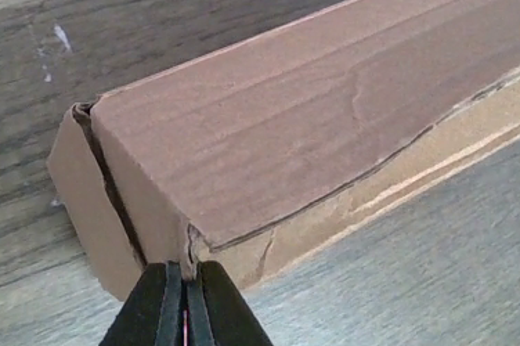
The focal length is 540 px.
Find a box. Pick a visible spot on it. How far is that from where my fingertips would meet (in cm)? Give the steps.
Where the fingertips would meet: at (184, 293), depth ≈ 9.5 cm
Box: at (241, 157), depth ≈ 10.6 cm
Forward = object depth - fingertip depth = 10.6 - 9.5 = 1.1 cm
Right of the fingertips ≈ 1.1 cm
Down from the fingertips ≈ -2.3 cm
Straight-line distance = √(forward² + right² + down²) = √(1.1² + 1.1² + (-2.3)²) = 2.8 cm
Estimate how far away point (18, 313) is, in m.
0.19
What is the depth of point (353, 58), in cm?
12.8
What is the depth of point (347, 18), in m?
0.14
